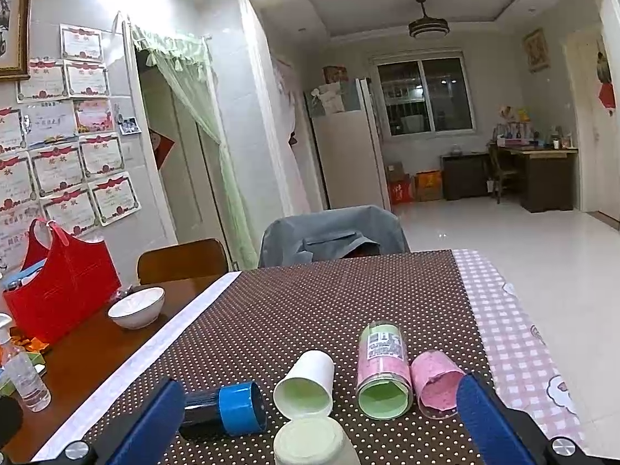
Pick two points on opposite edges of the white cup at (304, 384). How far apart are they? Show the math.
True size ≈ 6.8 cm
Endpoints: (277, 383), (332, 386)
Size in pixels = √((332 − 277)² + (386 − 383)²) = 55 px
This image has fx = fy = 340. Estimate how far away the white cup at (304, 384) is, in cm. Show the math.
Depth = focal length × true size / size in pixels = 340 × 6.8 / 55 = 42.0 cm
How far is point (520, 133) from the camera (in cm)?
414.2
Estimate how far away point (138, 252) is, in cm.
152.1
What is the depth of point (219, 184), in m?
2.54
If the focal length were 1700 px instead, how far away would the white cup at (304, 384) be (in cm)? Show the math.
Depth = focal length × true size / size in pixels = 1700 × 6.8 / 55 = 210.2 cm
